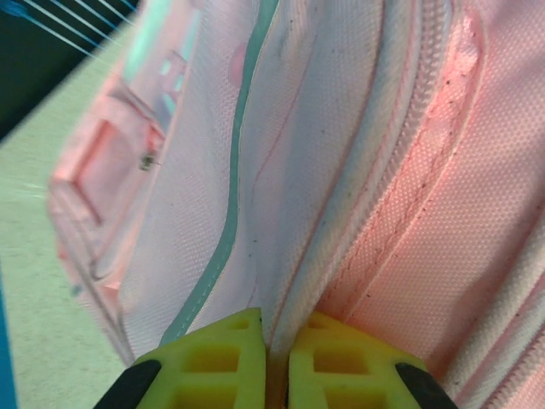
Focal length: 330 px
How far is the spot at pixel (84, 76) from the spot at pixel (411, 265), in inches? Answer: 19.5 inches
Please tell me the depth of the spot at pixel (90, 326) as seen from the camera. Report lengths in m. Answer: 0.374 metres
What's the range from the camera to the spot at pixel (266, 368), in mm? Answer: 64 millimetres
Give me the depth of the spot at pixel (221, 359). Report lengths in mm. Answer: 72 millimetres
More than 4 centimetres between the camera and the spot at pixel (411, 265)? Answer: Yes
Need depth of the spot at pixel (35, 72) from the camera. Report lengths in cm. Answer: 44.8 centimetres
